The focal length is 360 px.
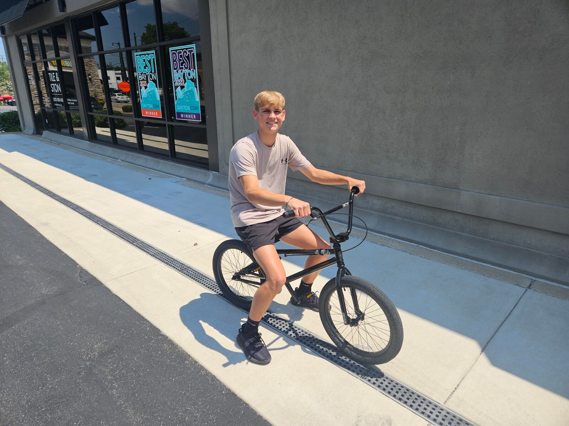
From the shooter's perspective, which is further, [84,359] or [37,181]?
[37,181]

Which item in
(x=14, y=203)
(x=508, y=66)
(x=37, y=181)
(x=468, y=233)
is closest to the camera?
(x=508, y=66)

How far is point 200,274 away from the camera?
3.99m

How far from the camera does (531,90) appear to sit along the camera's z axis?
3617 mm

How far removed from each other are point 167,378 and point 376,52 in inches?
171

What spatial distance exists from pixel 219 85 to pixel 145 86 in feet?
10.4

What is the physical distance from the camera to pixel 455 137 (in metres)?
4.22

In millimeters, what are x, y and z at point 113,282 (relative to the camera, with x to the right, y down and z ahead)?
(-1790, 726, 3820)

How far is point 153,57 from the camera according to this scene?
8.62 meters

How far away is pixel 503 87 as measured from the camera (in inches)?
149

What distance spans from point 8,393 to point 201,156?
21.6 feet

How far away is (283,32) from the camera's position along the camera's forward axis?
5641mm

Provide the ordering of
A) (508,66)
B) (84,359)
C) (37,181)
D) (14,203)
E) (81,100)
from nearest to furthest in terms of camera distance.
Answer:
1. (84,359)
2. (508,66)
3. (14,203)
4. (37,181)
5. (81,100)

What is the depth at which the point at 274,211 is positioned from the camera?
2.85 m

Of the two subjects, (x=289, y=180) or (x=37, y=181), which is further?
(x=37, y=181)

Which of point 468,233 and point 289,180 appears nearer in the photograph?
point 468,233

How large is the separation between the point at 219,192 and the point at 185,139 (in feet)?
7.63

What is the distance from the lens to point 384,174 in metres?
4.98

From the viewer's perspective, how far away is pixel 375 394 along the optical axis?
7.93 feet

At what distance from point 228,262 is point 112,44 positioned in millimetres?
9035

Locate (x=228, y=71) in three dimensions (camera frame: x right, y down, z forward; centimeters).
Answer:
(-103, -261, 669)

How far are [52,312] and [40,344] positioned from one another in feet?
1.54

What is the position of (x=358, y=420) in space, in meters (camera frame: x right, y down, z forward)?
(0.45, 1.27, 2.22)
